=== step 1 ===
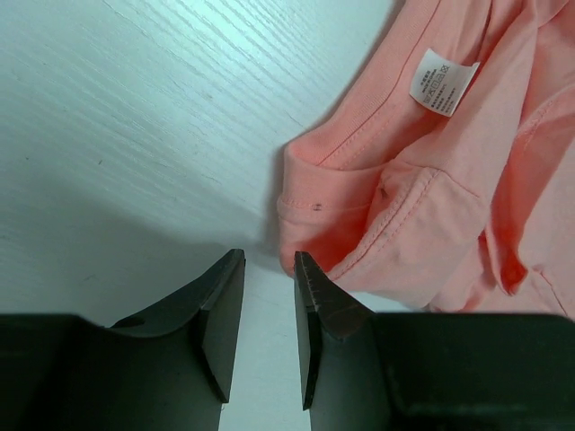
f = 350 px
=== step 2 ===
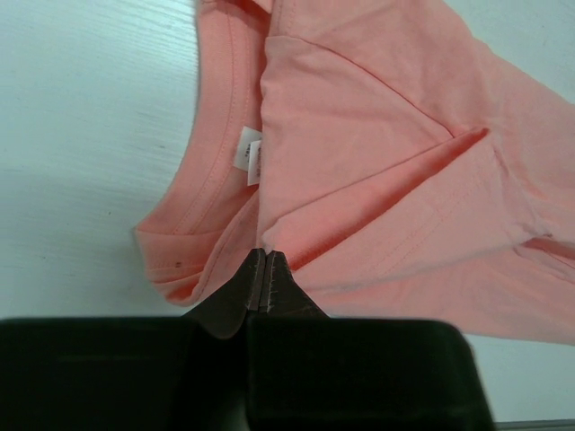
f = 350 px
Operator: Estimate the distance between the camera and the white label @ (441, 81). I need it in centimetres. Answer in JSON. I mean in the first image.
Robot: {"value_cm": 17.9}
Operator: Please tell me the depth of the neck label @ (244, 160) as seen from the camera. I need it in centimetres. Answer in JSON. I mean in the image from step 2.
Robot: {"value_cm": 21.7}
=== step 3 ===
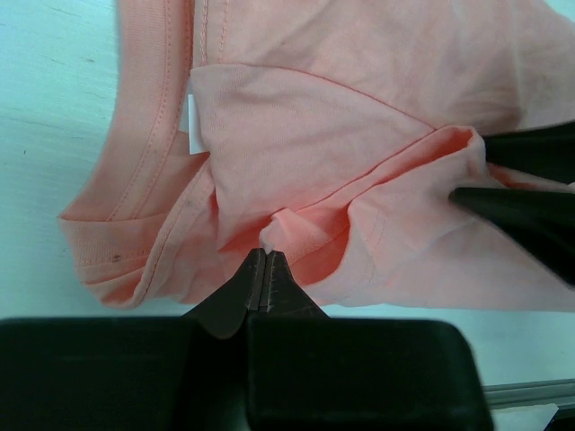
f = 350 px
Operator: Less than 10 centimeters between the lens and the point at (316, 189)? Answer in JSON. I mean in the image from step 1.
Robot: {"value": false}
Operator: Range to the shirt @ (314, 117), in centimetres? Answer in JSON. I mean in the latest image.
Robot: {"value_cm": 17.5}
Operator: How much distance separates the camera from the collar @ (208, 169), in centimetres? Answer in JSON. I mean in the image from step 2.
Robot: {"value_cm": 21.2}
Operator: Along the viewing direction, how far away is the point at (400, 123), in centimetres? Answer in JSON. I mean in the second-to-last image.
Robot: {"value_cm": 24.7}
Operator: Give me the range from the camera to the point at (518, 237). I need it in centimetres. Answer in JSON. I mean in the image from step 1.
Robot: {"value_cm": 19.6}
